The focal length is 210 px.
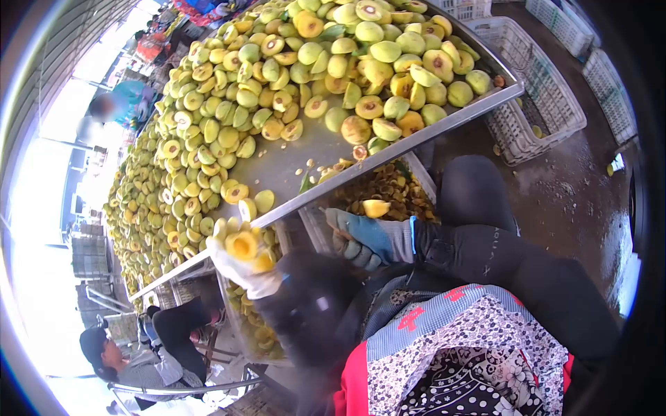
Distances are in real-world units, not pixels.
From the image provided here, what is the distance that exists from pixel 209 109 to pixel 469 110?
2.002ft

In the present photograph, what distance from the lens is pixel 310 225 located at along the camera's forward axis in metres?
0.605

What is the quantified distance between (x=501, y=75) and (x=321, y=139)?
47.1cm

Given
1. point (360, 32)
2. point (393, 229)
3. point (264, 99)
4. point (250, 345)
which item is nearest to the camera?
point (393, 229)

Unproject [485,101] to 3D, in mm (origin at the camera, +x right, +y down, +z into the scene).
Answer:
(299, -189, 268)

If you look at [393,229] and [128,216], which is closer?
[393,229]

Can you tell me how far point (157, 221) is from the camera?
70.7 centimetres

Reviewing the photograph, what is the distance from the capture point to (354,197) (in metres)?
0.643

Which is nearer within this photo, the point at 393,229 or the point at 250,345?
the point at 393,229

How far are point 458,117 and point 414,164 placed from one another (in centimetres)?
20.5

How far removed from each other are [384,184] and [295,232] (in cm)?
33.6

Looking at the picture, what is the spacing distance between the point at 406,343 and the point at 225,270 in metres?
0.287

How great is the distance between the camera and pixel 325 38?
39.4 centimetres

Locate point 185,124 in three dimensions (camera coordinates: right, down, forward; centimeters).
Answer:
(-39.4, -23.3, 49.2)

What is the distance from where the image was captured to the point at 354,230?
1.034ft

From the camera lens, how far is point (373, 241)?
0.302m

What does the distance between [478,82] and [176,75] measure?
34.24 inches

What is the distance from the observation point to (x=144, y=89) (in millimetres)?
1010

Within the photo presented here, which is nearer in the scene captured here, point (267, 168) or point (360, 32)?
point (360, 32)

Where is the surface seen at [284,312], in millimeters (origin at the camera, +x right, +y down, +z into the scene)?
(-61, 178, 319)

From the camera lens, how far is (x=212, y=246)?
32.0 cm

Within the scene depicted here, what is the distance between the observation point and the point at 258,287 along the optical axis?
1.037ft

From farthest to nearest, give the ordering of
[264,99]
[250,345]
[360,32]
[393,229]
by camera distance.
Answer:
[250,345] > [264,99] > [360,32] > [393,229]
